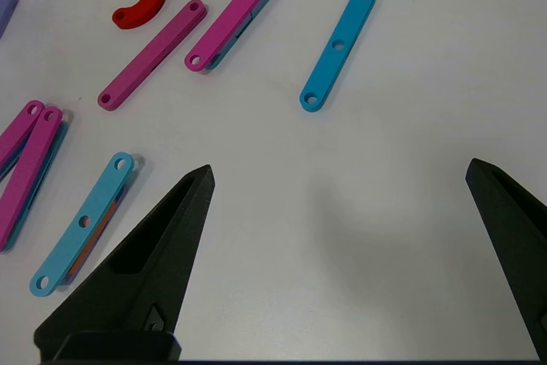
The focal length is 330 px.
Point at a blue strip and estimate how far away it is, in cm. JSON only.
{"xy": [65, 253], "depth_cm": 24.1}
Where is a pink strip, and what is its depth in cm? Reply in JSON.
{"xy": [191, 14], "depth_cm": 29.0}
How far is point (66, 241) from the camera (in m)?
0.243
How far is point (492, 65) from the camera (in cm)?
24.0
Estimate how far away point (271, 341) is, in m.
0.211
